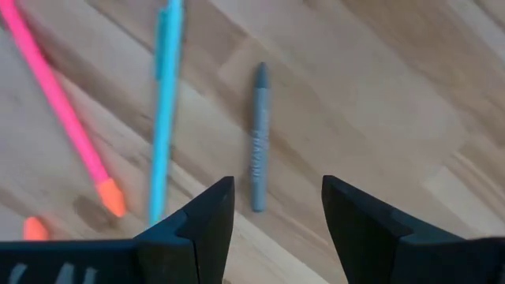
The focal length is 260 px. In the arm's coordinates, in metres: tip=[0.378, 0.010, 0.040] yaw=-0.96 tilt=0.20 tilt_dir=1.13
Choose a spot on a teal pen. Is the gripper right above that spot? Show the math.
Teal pen: pixel (164, 110)
Where the gripper would land: (282, 157)
Offset right in the picture ≈ -0.069 m
Offset up in the picture ≈ 0.029 m
Picture right, in the arm's axes = (cos(yaw), sin(yaw)) = (cos(-0.96), sin(-0.96)) = (0.574, -0.819)
Picture up, in the arm's axes = (-sin(yaw), cos(yaw)) = (0.819, 0.574)
Move = offset right × picture right + offset up × picture up = -0.069 × (0.574, -0.819) + 0.029 × (0.819, 0.574) = (-0.016, 0.073) m
New position = tip + move = (0.378, 0.010) + (-0.016, 0.073) = (0.362, 0.083) m
Length of the move = √((-0.016)² + 0.073²) = 0.075 m
Lined up (within 0.02 m)? 0.075 ≥ 0.02, so no
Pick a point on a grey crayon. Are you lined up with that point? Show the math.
Grey crayon: pixel (258, 135)
Where the gripper would land: (282, 157)
Offset right in the picture ≈ -0.015 m
Offset up in the picture ≈ 0.014 m
Picture right, in the arm's axes = (cos(yaw), sin(yaw)) = (cos(-0.96), sin(-0.96)) = (0.574, -0.819)
Picture up, in the arm's axes = (-sin(yaw), cos(yaw)) = (0.819, 0.574)
Move = offset right × picture right + offset up × picture up = -0.015 × (0.574, -0.819) + 0.014 × (0.819, 0.574) = (0.003, 0.020) m
New position = tip + move = (0.378, 0.010) + (0.003, 0.020) = (0.381, 0.030) m
Length of the move = √(0.003² + 0.020²) = 0.02022 m
Lined up (within 0.02 m)? 0.02022 ≥ 0.02, so no
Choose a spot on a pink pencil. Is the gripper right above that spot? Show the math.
Pink pencil: pixel (63, 110)
Where the gripper would land: (282, 157)
Offset right in the picture ≈ -0.133 m
Offset up in the picture ≈ 0.028 m
Picture right, in the arm's axes = (cos(yaw), sin(yaw)) = (cos(-0.96), sin(-0.96)) = (0.574, -0.819)
Picture up, in the arm's axes = (-sin(yaw), cos(yaw)) = (0.819, 0.574)
Move = offset right × picture right + offset up × picture up = -0.133 × (0.574, -0.819) + 0.028 × (0.819, 0.574) = (-0.053, 0.125) m
New position = tip + move = (0.378, 0.010) + (-0.053, 0.125) = (0.325, 0.135) m
Length of the move = √((-0.053)² + 0.125²) = 0.136 m
Lined up (within 0.02 m)? 0.136 ≥ 0.02, so no
